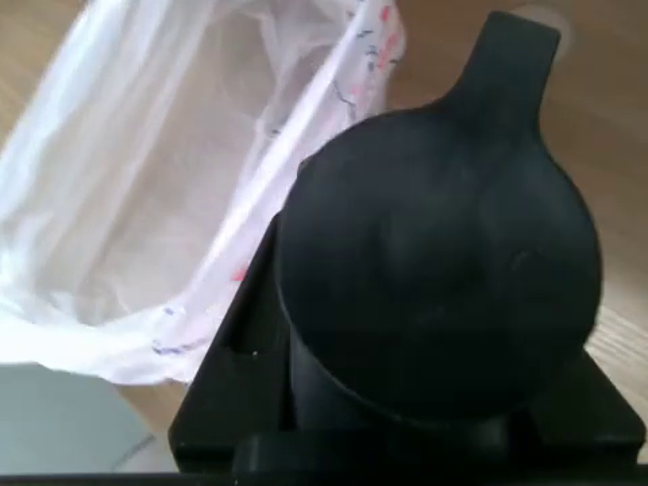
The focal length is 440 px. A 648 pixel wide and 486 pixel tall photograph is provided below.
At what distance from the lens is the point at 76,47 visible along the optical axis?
30.6 centimetres

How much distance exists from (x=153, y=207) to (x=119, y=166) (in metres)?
0.04

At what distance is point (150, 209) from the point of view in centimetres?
38.0

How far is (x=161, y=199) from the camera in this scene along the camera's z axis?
380 millimetres

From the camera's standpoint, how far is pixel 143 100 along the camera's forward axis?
0.35 m

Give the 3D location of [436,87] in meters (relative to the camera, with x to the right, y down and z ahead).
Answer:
(0.080, -0.111, 0.309)

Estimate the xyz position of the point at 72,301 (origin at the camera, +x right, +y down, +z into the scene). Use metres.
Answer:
(-0.208, 0.049, 0.367)

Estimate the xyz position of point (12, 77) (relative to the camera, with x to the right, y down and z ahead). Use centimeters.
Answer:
(-29.4, -15.7, 41.9)

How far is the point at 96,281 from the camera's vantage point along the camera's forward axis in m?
0.37

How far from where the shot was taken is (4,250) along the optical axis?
32.1cm

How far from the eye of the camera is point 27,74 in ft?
1.36

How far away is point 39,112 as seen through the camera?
319mm

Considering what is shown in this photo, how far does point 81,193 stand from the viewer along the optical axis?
13.67 inches
